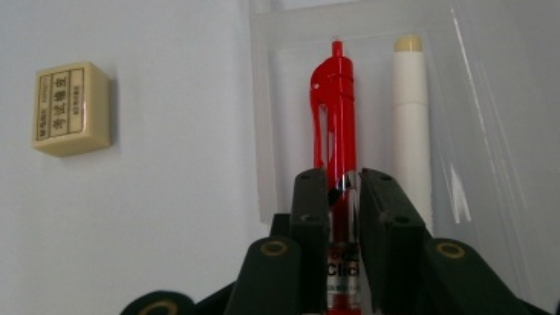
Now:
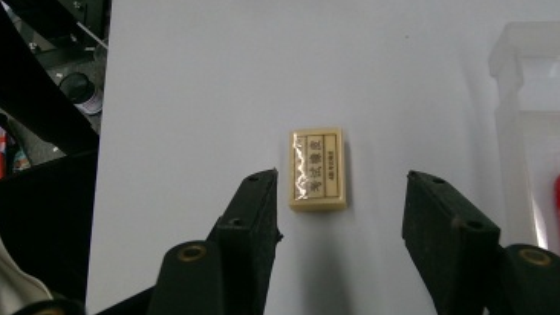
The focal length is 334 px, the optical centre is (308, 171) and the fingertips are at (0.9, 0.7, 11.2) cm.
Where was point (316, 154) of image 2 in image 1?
[60, 91]
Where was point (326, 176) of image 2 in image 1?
[70, 112]
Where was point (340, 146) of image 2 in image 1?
[88, 80]
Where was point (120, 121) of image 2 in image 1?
out of view
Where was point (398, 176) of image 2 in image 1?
[164, 104]
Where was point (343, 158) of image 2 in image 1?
[99, 93]
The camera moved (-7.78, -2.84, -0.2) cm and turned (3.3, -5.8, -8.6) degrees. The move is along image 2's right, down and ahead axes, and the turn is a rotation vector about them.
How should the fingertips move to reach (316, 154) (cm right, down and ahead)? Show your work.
Match in image 1: (60, 91)
Lens distortion: small
With the camera's turn undone = (60, 91) rotated by (-3.3, 5.8, 8.6) degrees = (124, 85)
Parallax in x = 124 - 316 = -192 px
Pixels from centre = 124 - 308 = -184 px
Depth = (focal length * move right - pixels from centre * move ahead) / parallax = (334 * (-7.78) - (-184) * (-0.2)) / (-192) = (-2598.52 - 36.8) / (-192) = -2635.32 / (-192) = 13.7 cm
Right of the camera = (x - centre x) * depth / focal length = (316 - 308) * 13.7 / 334 = 0.3 cm
Down from the camera = (y - centre y) * depth / focal length = (154 - 171) * 13.7 / 334 = -0.7 cm
Offset = (right, down, depth) - fingertips = (0.3, -0.7, 13.7) - (0.9, 0.7, 11.2) = (-0.6, -1.4, 2.5) cm
Between the fingers? no
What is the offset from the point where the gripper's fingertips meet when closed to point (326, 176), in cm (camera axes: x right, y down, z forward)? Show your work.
Match in image 1: (70, 112)
Lens distortion: small
With the camera's turn undone = (70, 112) rotated by (-3.3, 5.8, 8.6) degrees = (129, 105)
Parallax in x = 129 - 326 = -197 px
Pixels from centre = 129 - 308 = -179 px
Depth = (focal length * move right - pixels from centre * move ahead) / parallax = (334 * (-7.78) - (-179) * (-0.2)) / (-197) = (-2598.52 - 35.8) / (-197) = -2634.32 / (-197) = 13.4 cm
Right of the camera = (x - centre x) * depth / focal length = (326 - 308) * 13.4 / 334 = 0.7 cm
Down from the camera = (y - centre y) * depth / focal length = (176 - 171) * 13.4 / 334 = 0.2 cm
Offset = (right, down, depth) - fingertips = (0.7, 0.2, 13.4) - (0.9, 0.7, 11.2) = (-0.2, -0.5, 2.2) cm
Between the fingers? no
